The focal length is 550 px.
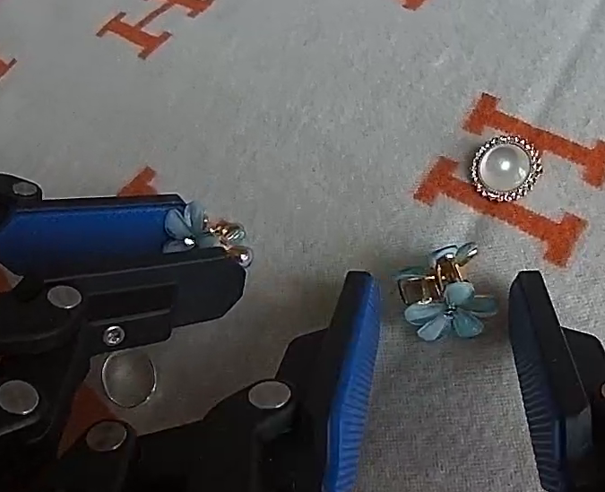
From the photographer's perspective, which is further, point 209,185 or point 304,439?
point 209,185

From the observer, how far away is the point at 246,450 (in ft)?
0.245

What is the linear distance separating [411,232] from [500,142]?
37 mm

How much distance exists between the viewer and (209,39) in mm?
207

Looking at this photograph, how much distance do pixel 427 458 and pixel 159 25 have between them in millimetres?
199

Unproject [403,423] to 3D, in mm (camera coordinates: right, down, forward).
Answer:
(21, 40, 118)

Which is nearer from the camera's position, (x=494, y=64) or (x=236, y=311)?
(x=236, y=311)

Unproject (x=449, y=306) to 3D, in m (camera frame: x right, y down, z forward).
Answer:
(0.033, 0.014, 0.120)

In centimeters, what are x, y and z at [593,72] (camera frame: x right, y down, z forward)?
(9.4, -5.6, 15.4)

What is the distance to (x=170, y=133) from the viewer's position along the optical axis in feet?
0.603

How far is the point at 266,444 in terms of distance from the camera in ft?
0.260

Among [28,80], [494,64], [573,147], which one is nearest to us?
[573,147]

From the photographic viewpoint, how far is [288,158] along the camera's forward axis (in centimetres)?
16.5

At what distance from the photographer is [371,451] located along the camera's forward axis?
0.385ft

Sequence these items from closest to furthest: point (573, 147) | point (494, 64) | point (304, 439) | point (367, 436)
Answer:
point (304, 439) → point (367, 436) → point (573, 147) → point (494, 64)

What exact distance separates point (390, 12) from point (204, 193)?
97 mm

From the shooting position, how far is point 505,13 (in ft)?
0.581

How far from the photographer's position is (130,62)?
0.697 ft

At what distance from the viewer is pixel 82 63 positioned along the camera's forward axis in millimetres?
223

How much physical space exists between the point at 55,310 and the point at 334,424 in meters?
0.057

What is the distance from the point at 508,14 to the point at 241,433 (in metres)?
0.170
